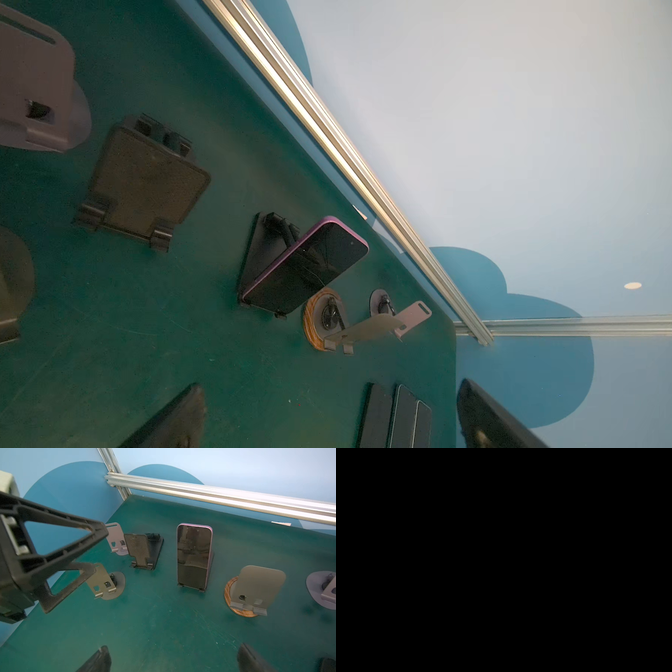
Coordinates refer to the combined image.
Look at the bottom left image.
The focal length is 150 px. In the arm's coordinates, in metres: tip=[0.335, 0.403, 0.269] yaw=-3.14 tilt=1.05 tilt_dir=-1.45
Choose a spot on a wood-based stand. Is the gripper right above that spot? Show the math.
Wood-based stand: pixel (253, 584)
Going straight down, the gripper lands at: (194, 664)
Gap right in the image ≈ 0.121 m
Gap up in the image ≈ 0.113 m
Image right, in the arm's axes = (cos(yaw), sin(yaw)) = (cos(-3.14), sin(-3.14)) = (-1.000, -0.002)
Image up, in the arm's axes = (-sin(yaw), cos(yaw)) = (0.002, -1.000)
Move = gap right × image right + gap up × image up = 0.121 × (-1.000, -0.002) + 0.113 × (0.002, -1.000) = (-0.121, -0.113) m
Goal = tip + move = (0.335, 0.403) + (-0.121, -0.113) = (0.214, 0.290) m
Length of the move = √((-0.121)² + (-0.113)²) = 0.166 m
Lined up (within 0.02 m)? 0.166 ≥ 0.02, so no
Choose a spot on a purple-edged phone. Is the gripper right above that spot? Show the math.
Purple-edged phone: pixel (194, 557)
Going straight down, the gripper lands at: (194, 664)
Gap right in the image ≈ 0.022 m
Gap up in the image ≈ 0.186 m
Image right, in the arm's axes = (cos(yaw), sin(yaw)) = (cos(-3.14), sin(-3.14)) = (-1.000, -0.002)
Image up, in the arm's axes = (-sin(yaw), cos(yaw)) = (0.002, -1.000)
Move = gap right × image right + gap up × image up = 0.022 × (-1.000, -0.002) + 0.186 × (0.002, -1.000) = (-0.022, -0.186) m
Goal = tip + move = (0.335, 0.403) + (-0.022, -0.186) = (0.313, 0.217) m
Length of the move = √((-0.022)² + (-0.186)²) = 0.187 m
Lined up (within 0.02 m)? 0.187 ≥ 0.02, so no
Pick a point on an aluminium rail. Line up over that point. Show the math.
Aluminium rail: pixel (232, 496)
Going straight down, the gripper lands at: (194, 664)
Gap right in the image ≈ 0.140 m
Gap up in the image ≈ 0.357 m
Image right, in the arm's axes = (cos(yaw), sin(yaw)) = (cos(-3.14), sin(-3.14)) = (-1.000, -0.002)
Image up, in the arm's axes = (-sin(yaw), cos(yaw)) = (0.002, -1.000)
Move = gap right × image right + gap up × image up = 0.140 × (-1.000, -0.002) + 0.357 × (0.002, -1.000) = (-0.139, -0.357) m
Goal = tip + move = (0.335, 0.403) + (-0.139, -0.357) = (0.196, 0.046) m
Length of the move = √((-0.139)² + (-0.357)²) = 0.383 m
Lined up already (within 0.02 m)? 0.383 ≥ 0.02, so no
